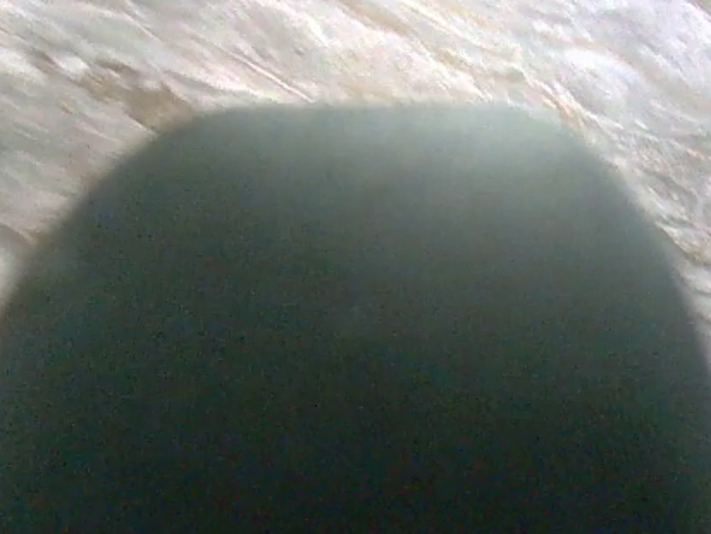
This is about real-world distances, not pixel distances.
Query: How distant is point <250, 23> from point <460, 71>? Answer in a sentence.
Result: Going straight from point <460, 71> to point <250, 23> covers 12.7 cm.
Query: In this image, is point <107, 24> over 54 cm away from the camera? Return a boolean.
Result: False
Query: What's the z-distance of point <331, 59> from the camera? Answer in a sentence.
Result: Along the camera's viewing axis, point <331, 59> is 39.6 cm out.
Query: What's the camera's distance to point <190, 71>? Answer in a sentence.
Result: From the lens, point <190, 71> is about 37.2 cm away.
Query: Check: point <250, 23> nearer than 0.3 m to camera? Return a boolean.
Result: False
